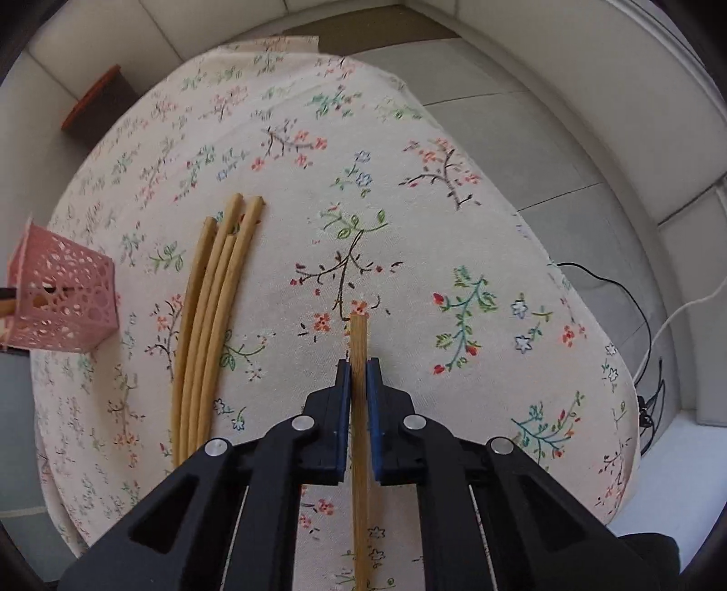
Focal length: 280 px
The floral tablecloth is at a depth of 14.7 centimetres.
